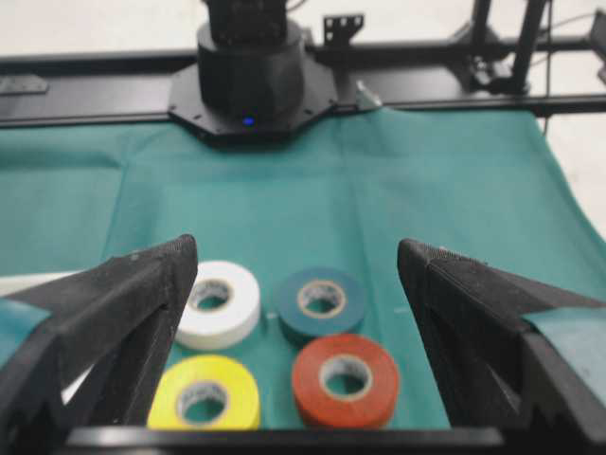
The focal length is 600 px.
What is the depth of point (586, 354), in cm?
8.9
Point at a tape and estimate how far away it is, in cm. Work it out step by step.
Location: (347, 354)
Edge pixels: (292, 381), (398, 381)
Span in the image = 398 - 292 = 106 px
Real span ≈ 7.3 cm
Distance = focal length × real span / span in the image = 600 × 7.3 / 106 = 41.3 cm
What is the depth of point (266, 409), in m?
0.425
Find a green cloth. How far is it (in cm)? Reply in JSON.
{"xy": [470, 184], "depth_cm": 63.0}
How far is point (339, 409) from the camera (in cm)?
40.2
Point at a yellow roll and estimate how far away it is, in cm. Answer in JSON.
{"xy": [199, 378], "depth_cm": 42.3}
